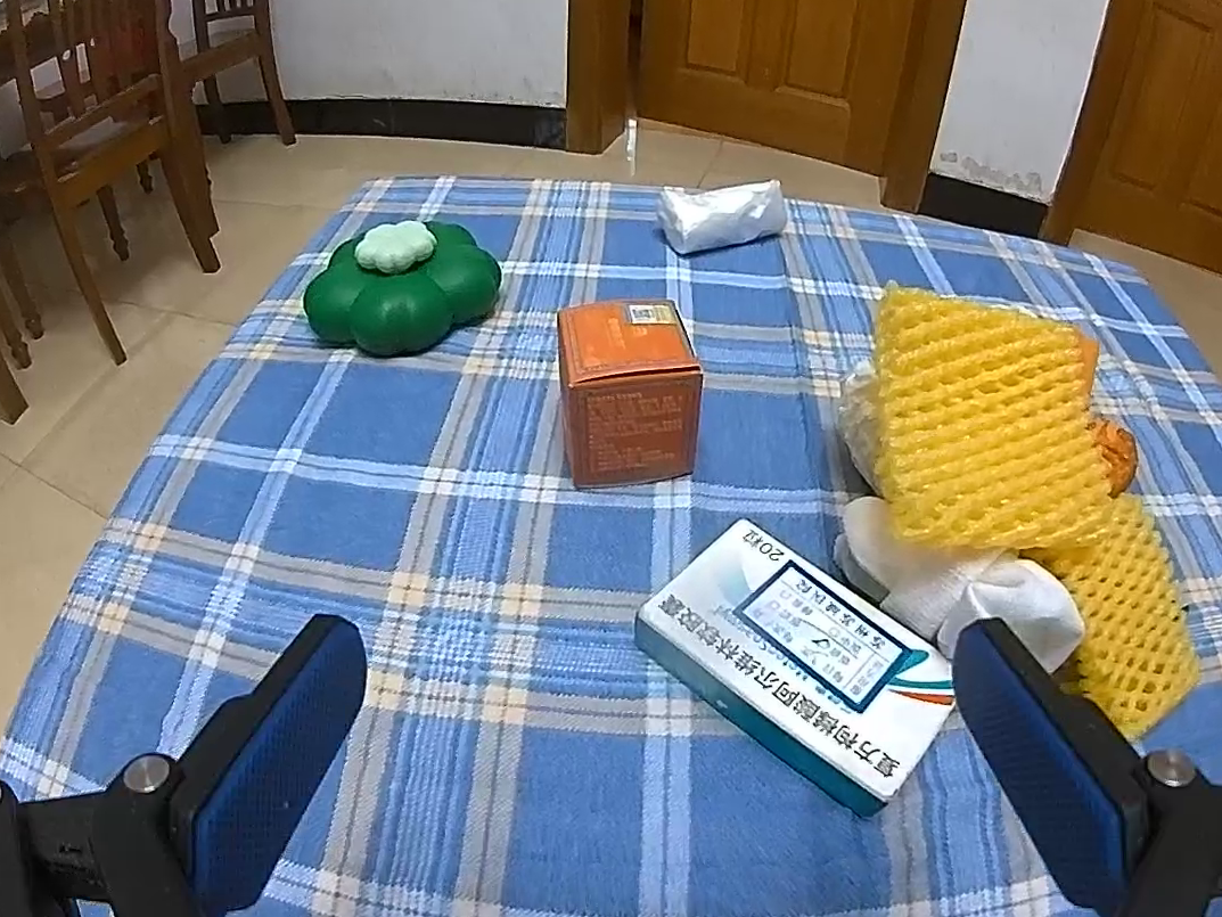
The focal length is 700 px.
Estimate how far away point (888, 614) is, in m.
0.201
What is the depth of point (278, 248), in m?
1.471
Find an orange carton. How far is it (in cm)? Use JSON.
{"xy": [631, 394], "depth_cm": 22.7}
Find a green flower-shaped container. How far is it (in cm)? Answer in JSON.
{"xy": [401, 292], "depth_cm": 29.3}
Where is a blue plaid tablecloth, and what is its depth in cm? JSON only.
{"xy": [492, 818], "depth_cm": 16.3}
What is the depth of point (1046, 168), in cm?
155.8
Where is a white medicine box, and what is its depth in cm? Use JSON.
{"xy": [794, 693], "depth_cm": 17.7}
